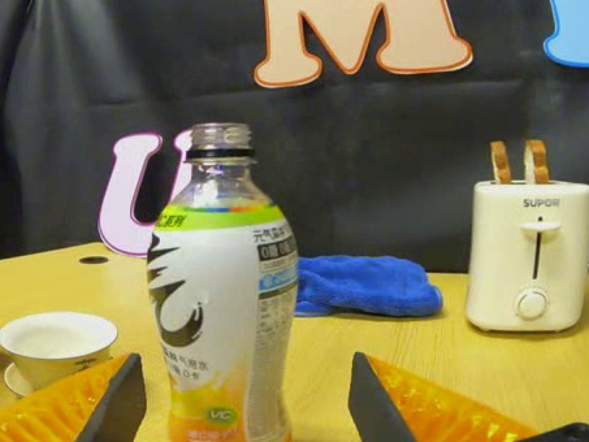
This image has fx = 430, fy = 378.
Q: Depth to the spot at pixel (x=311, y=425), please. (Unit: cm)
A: about 27.9 centimeters
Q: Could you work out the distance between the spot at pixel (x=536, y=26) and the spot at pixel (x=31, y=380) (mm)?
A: about 834 millimeters
